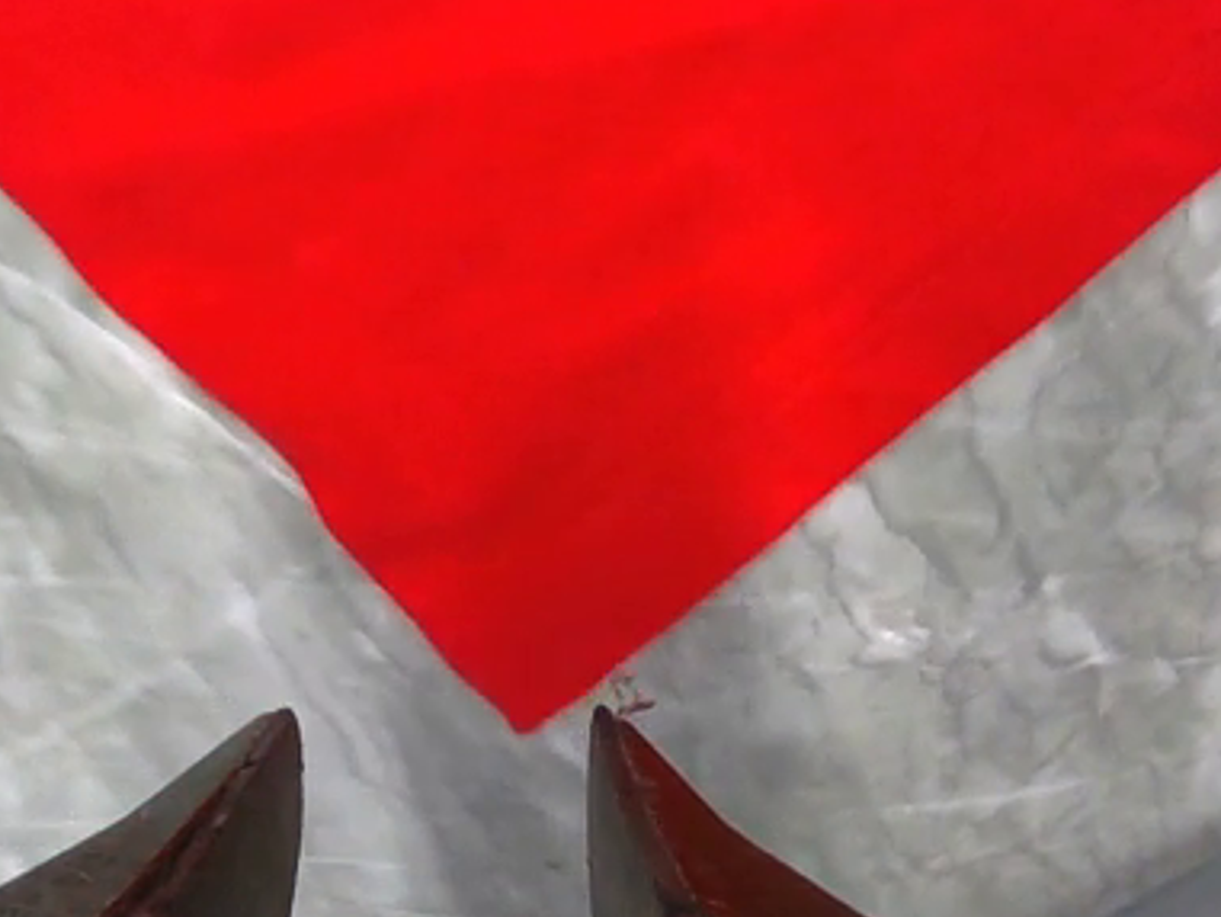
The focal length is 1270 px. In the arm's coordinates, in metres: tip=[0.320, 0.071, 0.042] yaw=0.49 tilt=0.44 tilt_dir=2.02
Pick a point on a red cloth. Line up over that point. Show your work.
Red cloth: at (575, 174)
Where the gripper would land: (442, 634)
Gap right in the image ≈ 0.017 m
Gap up in the image ≈ 0.061 m
Image right, in the arm's axes = (cos(yaw), sin(yaw)) = (cos(0.49), sin(0.49)) = (0.882, 0.471)
Image up, in the arm's axes = (-sin(yaw), cos(yaw)) = (-0.471, 0.882)
Move = gap right * image right + gap up * image up = 0.017 * (0.882, 0.471) + 0.061 * (-0.471, 0.882) = (-0.014, 0.062) m
Goal = tip + move = (0.320, 0.071) + (-0.014, 0.062) = (0.306, 0.133) m
Distance to move = sqrt((-0.014)^2 + 0.062^2) = 0.064 m
Lined up before the move (within 0.02 m)? 0.064 >= 0.02, so no
